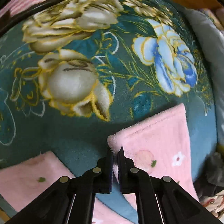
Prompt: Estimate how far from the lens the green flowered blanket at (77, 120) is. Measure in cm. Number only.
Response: 13.0

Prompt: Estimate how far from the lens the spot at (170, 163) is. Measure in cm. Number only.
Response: 13.8

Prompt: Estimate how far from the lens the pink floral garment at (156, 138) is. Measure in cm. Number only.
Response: 13.2

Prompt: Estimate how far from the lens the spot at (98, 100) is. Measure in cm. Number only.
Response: 13.8

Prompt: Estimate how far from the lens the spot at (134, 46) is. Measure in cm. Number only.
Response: 14.8

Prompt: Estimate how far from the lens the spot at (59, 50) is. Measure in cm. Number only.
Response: 12.2

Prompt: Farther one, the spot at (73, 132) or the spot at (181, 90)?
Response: spot at (181, 90)

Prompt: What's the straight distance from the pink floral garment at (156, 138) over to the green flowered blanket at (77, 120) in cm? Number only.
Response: 10.8

